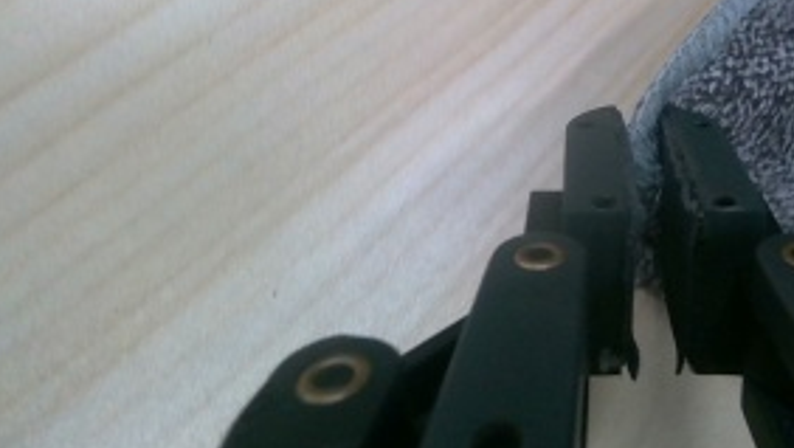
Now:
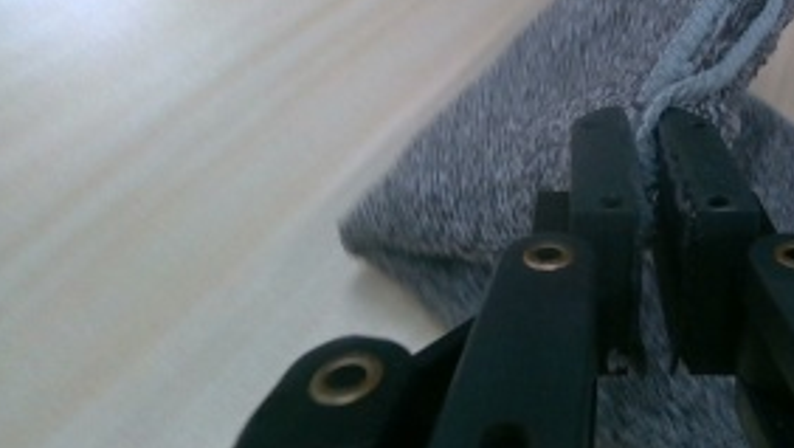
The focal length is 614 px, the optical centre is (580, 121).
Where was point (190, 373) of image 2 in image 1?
[298, 336]
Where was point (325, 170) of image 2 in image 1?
[494, 39]
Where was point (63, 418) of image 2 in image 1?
[93, 390]
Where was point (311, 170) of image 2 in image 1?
[474, 37]
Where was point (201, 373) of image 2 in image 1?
[316, 338]
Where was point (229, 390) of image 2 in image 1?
hidden
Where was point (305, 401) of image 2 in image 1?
on the gripper
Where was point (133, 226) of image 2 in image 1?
[211, 87]
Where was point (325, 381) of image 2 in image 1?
on the gripper
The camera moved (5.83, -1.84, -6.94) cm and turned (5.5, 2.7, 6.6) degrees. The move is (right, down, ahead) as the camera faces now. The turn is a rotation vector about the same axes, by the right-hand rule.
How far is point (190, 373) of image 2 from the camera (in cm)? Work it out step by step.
Same point in image 1: (298, 336)
Lens distortion: small
With the camera's turn undone = (298, 336) rotated by (-5.5, -2.7, -6.6) degrees = (281, 446)
Shift in x = 281 − 190 = 91 px
Pixels from centre = 281 − 580 = -299 px
Depth = (focal length × move right − pixels from centre × move ahead) ÷ shift = (614 × 5.83 − (-299) × (-6.94)) ÷ 91 = (3579.62 − 2075.06) ÷ 91 = 1504.56 ÷ 91 = 16.5 cm
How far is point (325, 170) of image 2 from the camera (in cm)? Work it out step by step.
Same point in image 1: (494, 39)
Lens distortion: small
With the camera's turn undone = (494, 39) rotated by (-5.5, -2.7, -6.6) degrees = (460, 110)
Shift in x = 460 − 325 = 135 px
Pixels from centre = 460 − 580 = -120 px
Depth = (focal length × move right − pixels from centre × move ahead) ÷ shift = (614 × 5.83 − (-120) × (-6.94)) ÷ 135 = (3579.62 − 832.8) ÷ 135 = 2746.82 ÷ 135 = 20.3 cm
